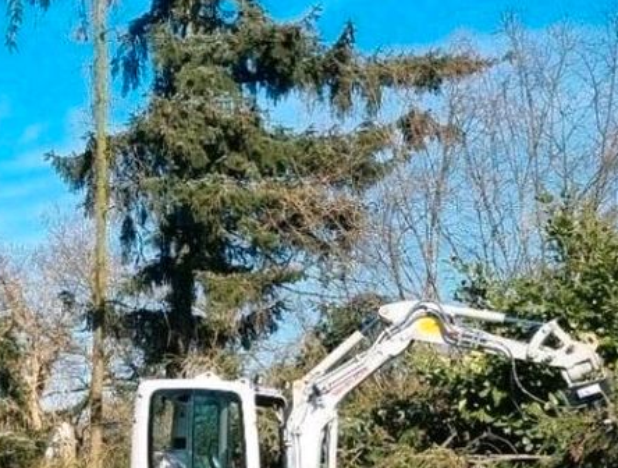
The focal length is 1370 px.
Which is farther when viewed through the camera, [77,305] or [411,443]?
[77,305]

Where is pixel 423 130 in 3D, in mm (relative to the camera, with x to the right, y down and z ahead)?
(1685, -1523, 20171)

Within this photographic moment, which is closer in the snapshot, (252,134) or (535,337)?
(535,337)

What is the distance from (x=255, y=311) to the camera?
20.1 meters

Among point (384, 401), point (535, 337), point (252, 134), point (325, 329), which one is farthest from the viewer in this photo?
point (252, 134)

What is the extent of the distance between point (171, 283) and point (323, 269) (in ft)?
7.63

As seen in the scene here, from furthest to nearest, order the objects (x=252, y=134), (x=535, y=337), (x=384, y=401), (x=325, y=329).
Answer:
(x=252, y=134), (x=325, y=329), (x=384, y=401), (x=535, y=337)

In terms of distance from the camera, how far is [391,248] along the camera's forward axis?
77.3ft

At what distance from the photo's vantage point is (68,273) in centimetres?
2678

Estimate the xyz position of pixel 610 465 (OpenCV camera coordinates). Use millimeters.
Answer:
(2246, 1728, 10294)

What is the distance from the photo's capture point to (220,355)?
1806 centimetres

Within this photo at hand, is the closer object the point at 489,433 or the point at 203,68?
the point at 489,433

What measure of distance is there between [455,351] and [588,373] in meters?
1.31

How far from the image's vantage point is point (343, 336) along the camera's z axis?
1613 cm

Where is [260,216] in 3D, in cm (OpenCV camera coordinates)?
(-70, -25, 1980)

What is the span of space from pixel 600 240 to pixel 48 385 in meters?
11.1

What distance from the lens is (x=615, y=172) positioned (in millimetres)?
24104

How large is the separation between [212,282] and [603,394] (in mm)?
9545

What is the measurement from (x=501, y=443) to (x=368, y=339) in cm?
174

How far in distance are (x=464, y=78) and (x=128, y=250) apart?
5.75 metres

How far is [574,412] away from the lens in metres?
11.2

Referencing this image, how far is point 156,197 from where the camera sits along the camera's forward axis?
2004 cm

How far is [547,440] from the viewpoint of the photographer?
1151cm
